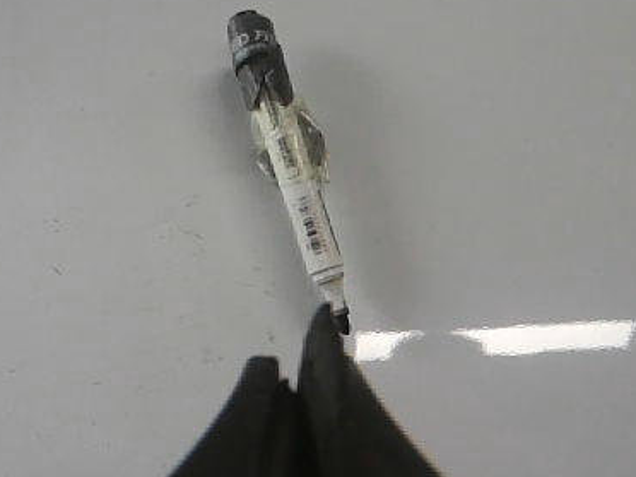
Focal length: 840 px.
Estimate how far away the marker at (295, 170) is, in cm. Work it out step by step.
Real span ≈ 13.0 cm
Edges: (253, 11), (337, 324)
Apparent span = √((337 − 253)² + (324 − 11)²) = 324 px
Distance = focal length × real span / apparent span = 840 × 13.0 / 324 = 33.7 cm
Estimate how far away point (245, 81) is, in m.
0.339
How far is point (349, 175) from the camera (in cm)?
35.7
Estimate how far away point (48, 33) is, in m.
0.369
